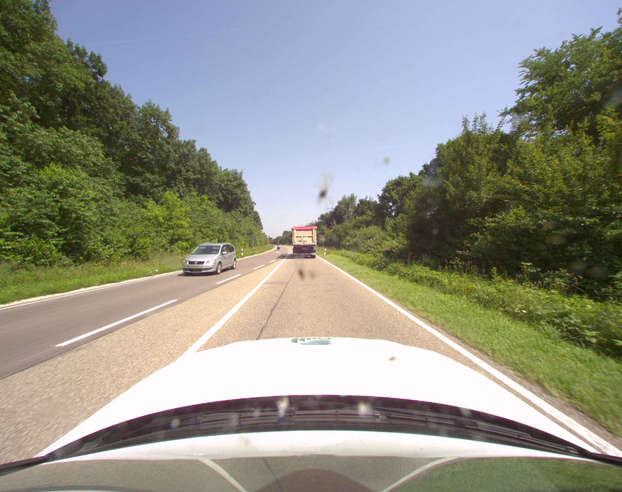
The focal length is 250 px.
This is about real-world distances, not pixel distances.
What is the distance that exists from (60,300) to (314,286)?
25.0 feet

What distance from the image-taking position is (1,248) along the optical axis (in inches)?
389

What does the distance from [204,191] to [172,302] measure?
42.2m

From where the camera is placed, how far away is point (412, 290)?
760 cm

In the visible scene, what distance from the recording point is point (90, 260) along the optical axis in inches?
542

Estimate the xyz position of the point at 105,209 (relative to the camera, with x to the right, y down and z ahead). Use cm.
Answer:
(-1211, -213, 1459)

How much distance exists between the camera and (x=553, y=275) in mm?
7384

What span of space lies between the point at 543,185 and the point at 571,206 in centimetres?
110

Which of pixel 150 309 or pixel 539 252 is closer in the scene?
pixel 150 309

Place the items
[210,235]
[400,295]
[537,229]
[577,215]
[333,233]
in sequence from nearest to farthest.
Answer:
1. [400,295]
2. [577,215]
3. [537,229]
4. [210,235]
5. [333,233]

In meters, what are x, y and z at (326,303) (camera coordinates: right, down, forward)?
(0.40, 1.49, 6.61)

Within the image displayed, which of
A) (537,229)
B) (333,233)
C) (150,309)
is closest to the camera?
(150,309)

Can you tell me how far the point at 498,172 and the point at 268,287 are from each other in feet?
43.6

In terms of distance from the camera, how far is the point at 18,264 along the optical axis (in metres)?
10.0

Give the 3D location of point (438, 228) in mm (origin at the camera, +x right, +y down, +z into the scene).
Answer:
(6998, -969, 13840)

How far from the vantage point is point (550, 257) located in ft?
25.3

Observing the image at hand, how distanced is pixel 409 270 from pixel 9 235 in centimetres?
1714

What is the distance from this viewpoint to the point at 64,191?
12.3 metres

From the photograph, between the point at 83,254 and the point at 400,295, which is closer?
the point at 400,295

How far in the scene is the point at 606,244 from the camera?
6.69 m

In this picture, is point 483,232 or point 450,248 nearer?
point 483,232

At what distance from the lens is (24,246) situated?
34.4 feet

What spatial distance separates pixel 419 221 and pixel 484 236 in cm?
452
